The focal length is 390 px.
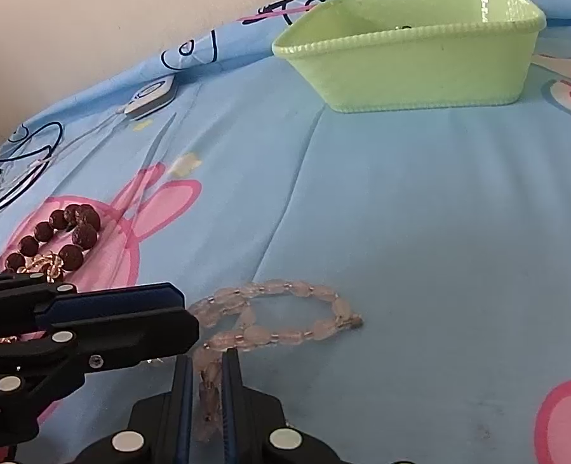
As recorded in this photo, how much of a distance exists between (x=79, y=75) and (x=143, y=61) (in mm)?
149

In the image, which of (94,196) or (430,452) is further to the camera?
(94,196)

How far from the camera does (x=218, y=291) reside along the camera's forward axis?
16.6cm

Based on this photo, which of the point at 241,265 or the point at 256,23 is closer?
the point at 241,265

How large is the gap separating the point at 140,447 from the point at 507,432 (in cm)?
9.8

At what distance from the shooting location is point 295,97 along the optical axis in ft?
0.950

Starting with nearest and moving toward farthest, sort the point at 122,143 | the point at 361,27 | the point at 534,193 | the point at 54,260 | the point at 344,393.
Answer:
the point at 344,393 → the point at 534,193 → the point at 54,260 → the point at 361,27 → the point at 122,143

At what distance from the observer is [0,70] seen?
0.527 m

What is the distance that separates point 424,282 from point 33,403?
0.441ft

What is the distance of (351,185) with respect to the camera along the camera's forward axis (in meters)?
0.190

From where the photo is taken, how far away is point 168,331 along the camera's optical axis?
0.431 feet

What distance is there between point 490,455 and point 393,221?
0.102 meters

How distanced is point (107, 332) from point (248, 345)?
51 millimetres

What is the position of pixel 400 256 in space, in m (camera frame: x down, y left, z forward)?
(0.009, -0.045, 0.149)

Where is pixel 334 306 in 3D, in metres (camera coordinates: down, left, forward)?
(0.027, -0.018, 0.142)

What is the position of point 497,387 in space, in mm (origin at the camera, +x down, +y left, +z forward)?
(43, -66, 99)

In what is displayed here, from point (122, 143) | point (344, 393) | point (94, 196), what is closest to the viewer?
point (344, 393)

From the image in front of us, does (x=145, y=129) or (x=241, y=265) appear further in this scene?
(x=145, y=129)

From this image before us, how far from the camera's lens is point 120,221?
0.243 meters

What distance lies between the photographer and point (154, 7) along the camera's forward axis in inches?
16.11

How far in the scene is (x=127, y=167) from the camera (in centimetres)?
30.9

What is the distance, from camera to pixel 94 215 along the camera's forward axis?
24.5 centimetres
